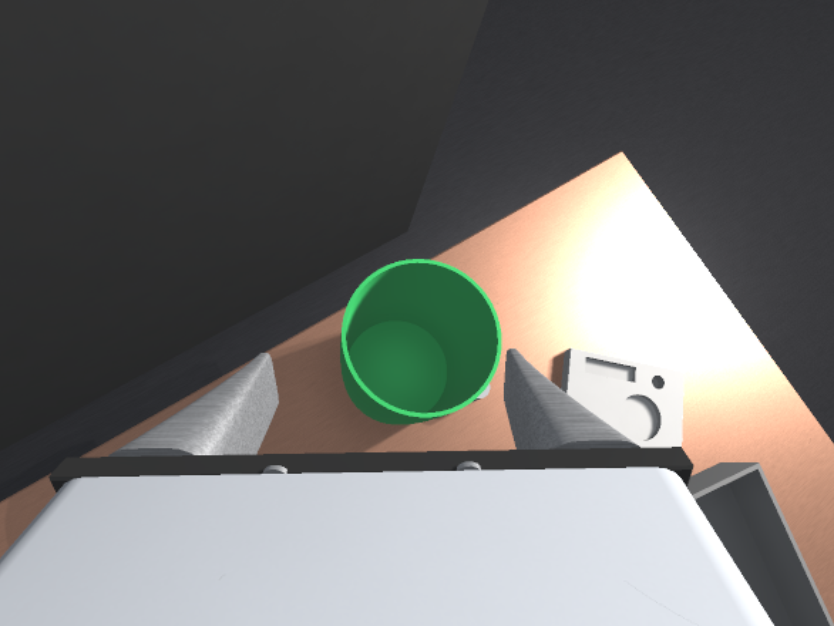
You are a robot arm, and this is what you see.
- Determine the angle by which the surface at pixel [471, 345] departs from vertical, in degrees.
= 1
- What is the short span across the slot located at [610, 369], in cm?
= 1.6
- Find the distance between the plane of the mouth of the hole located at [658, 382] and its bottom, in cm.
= 1.1
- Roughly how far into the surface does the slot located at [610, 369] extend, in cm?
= 0.6
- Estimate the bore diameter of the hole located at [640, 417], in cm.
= 4.7
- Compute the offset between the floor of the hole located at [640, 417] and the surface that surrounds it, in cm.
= 0.6
